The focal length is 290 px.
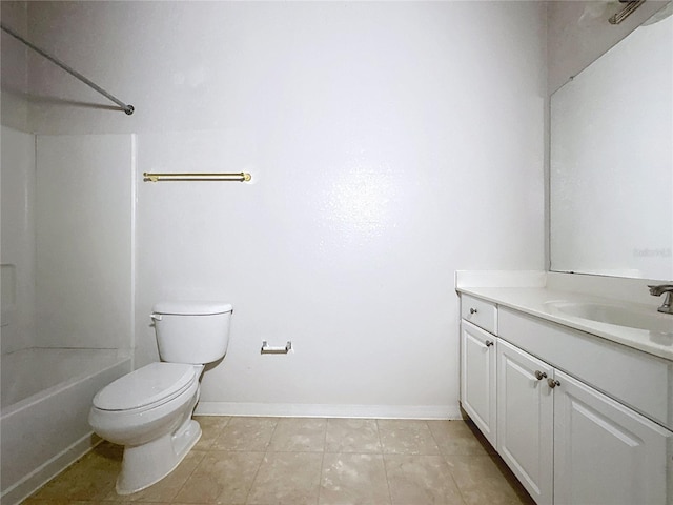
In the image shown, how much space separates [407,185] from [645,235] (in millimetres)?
1004

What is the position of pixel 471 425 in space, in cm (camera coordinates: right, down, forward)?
(74, 95, 158)

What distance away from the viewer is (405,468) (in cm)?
128

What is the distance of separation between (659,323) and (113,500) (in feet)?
6.84

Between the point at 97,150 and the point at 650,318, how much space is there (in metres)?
2.73

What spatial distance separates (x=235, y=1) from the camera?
1.66 meters

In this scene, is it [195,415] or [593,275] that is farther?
[195,415]

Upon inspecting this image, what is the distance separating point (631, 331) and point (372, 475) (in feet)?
3.56

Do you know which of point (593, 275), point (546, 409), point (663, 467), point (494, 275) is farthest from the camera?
point (494, 275)

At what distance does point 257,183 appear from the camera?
5.46ft

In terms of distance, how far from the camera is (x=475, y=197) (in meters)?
1.65

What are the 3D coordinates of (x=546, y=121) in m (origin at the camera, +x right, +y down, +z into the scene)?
(1.20, -0.75, 1.65)

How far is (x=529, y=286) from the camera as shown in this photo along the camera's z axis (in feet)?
5.37

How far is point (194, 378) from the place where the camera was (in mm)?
1381

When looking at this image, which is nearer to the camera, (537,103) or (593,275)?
(593,275)

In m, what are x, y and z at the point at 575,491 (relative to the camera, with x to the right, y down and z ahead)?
(0.69, 0.69, 0.83)

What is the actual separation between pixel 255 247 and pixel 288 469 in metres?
1.09

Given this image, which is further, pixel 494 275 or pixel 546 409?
pixel 494 275

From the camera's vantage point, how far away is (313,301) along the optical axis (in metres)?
1.67

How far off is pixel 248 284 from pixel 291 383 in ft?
2.06

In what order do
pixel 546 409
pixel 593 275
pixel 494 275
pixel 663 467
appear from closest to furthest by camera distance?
pixel 663 467 → pixel 546 409 → pixel 593 275 → pixel 494 275

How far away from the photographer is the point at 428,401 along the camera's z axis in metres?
1.66

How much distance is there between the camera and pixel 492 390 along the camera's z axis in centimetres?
127
